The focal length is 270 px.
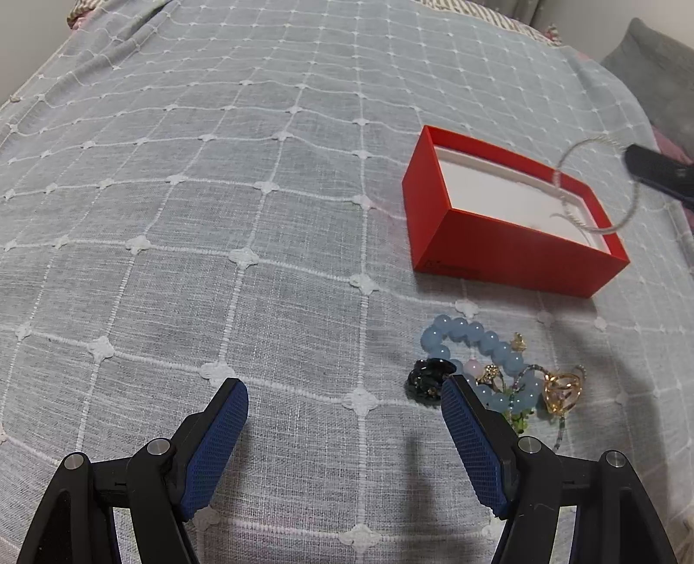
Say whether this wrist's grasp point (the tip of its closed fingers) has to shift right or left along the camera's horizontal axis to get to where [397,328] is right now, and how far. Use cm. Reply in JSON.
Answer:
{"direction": "right", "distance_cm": 2.9}

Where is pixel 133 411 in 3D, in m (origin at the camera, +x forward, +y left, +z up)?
(0.124, 0.106, -0.060)

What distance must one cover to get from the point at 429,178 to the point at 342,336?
0.11 m

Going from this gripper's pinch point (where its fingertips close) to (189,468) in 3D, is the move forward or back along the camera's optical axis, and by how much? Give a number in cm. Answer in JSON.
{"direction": "back", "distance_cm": 6.6}

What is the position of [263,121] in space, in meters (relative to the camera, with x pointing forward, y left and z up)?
(0.274, 0.082, 0.167)

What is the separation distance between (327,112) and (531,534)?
0.36 meters

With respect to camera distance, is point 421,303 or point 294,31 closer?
point 421,303

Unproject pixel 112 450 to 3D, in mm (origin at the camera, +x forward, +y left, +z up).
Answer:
(110, 116, -79)

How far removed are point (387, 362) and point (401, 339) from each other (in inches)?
0.65

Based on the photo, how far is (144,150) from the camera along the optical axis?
228mm

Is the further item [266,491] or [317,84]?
[317,84]

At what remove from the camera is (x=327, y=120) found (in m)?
0.29

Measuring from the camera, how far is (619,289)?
24.7cm

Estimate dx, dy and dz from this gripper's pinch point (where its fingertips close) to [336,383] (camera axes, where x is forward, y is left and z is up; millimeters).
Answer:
(24, 5, -11)

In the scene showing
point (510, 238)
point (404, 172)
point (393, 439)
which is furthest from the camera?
point (404, 172)

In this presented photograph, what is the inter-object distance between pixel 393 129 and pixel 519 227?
0.20 m

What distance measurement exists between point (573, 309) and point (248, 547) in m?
0.28

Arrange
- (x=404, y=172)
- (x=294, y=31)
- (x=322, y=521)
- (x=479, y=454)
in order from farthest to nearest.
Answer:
(x=294, y=31)
(x=404, y=172)
(x=322, y=521)
(x=479, y=454)

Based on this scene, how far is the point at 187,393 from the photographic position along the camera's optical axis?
0.443 feet

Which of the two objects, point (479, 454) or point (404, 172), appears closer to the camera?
point (479, 454)

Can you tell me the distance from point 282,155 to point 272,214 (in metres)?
0.07

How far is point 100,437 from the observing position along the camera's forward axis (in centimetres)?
11.1

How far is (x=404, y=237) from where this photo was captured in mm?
219

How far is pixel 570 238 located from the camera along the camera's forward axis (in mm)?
208

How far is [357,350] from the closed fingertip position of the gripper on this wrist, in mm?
37

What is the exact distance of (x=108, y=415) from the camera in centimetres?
11.8

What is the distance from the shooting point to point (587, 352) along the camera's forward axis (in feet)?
0.64
